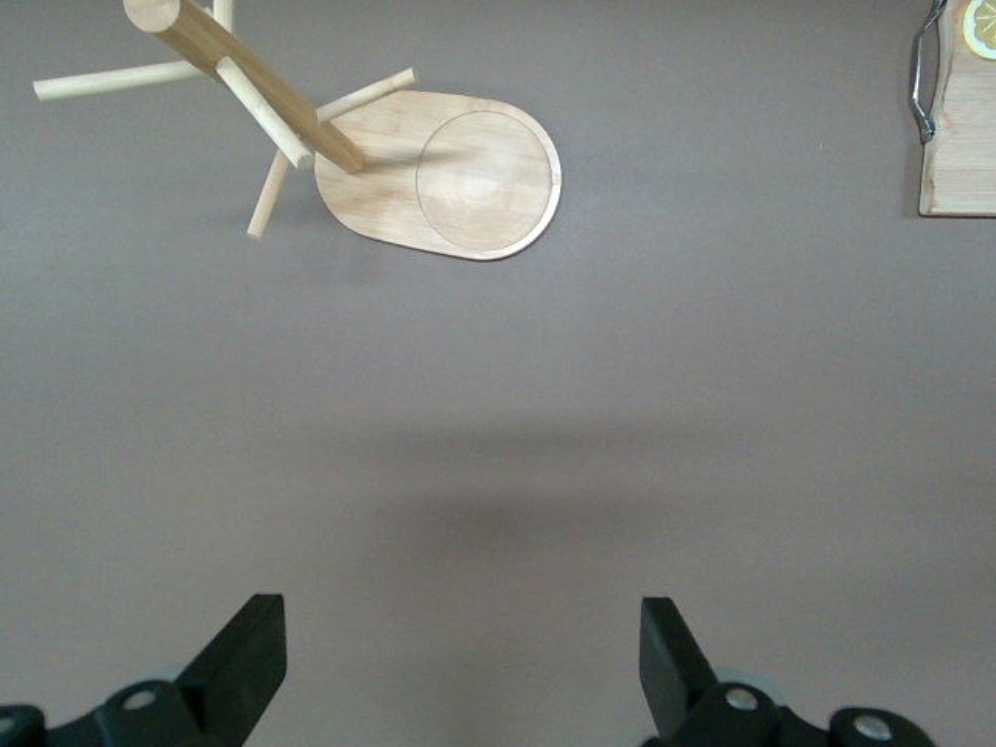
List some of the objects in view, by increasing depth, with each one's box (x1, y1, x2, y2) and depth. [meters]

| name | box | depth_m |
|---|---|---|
| wooden tray | [920, 0, 996, 216] | 0.494 |
| wooden tray | [316, 90, 562, 260] | 0.528 |
| wooden mug rack | [34, 0, 562, 260] | 0.528 |

